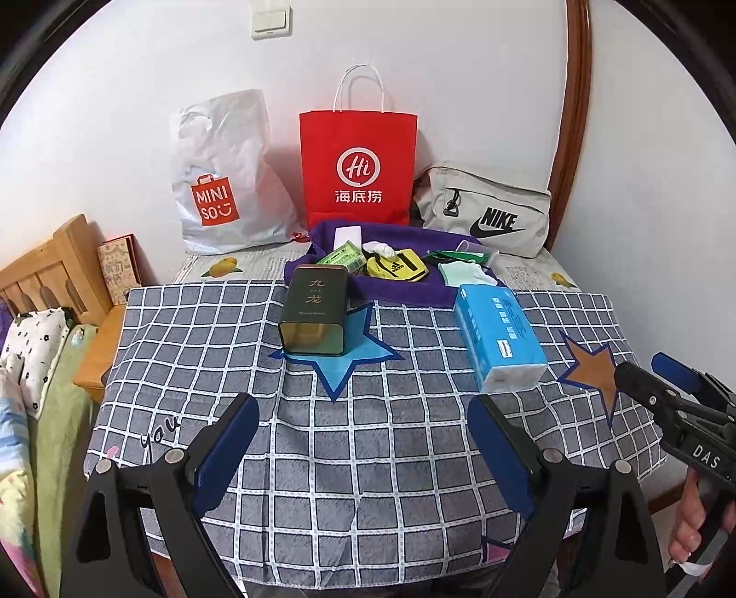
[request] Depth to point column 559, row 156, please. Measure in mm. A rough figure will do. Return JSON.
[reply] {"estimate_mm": 581}
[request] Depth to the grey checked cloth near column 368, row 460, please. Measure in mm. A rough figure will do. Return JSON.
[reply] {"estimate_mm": 265}
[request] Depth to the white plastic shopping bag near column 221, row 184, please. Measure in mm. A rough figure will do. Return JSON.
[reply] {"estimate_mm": 413}
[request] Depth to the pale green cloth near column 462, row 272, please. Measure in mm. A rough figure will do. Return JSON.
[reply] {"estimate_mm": 429}
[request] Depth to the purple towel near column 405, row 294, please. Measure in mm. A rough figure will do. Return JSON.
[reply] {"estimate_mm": 432}
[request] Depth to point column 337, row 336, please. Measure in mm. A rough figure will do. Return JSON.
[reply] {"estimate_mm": 341}
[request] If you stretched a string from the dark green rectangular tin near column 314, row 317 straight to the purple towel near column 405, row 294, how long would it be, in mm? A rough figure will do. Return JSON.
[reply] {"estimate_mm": 164}
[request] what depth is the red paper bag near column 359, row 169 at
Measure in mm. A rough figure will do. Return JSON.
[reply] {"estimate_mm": 507}
